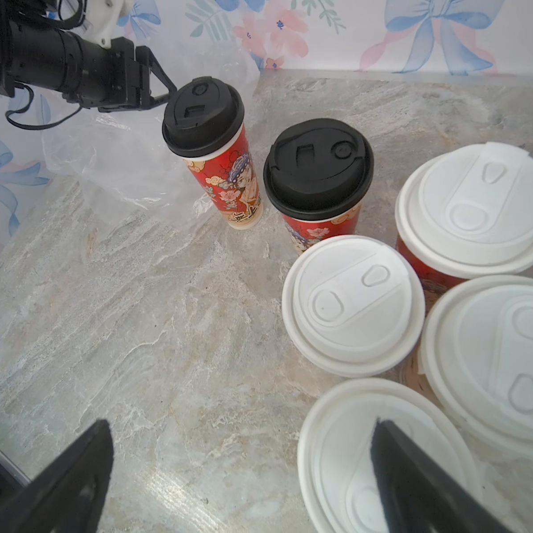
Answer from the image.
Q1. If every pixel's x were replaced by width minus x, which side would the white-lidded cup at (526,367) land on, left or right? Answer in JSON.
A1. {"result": "left"}

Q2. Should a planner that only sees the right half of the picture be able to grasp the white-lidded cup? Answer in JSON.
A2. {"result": "yes"}

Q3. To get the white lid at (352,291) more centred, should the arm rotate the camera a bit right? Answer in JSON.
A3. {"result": "yes"}

